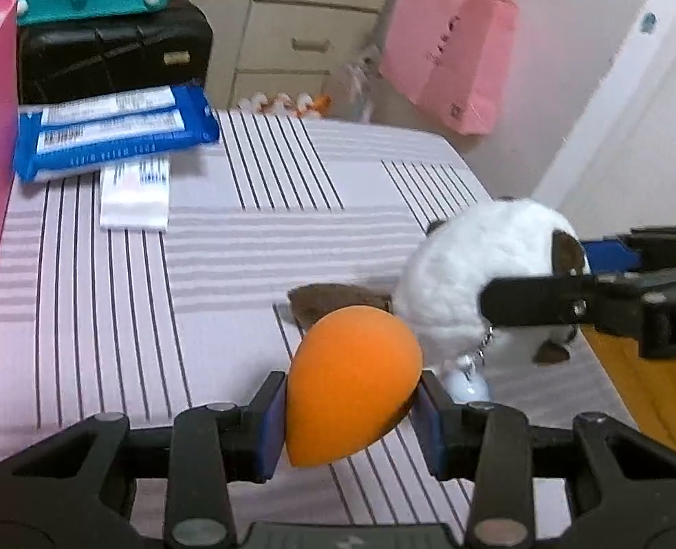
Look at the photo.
3D dist the surface at <471, 358> to the surface at <181, 178>: 0.214 m
distance the surface at <490, 126> to the surface at <95, 165>: 0.771 m
the surface at <471, 358> camera range: 0.191 m
viewer distance to the surface at <181, 178>: 0.312 m
depth difference (the surface at <490, 126> farther than the surface at <444, 394>): 0.749 m
which farther the surface at <95, 165> or the surface at <453, 247>: The surface at <95, 165>
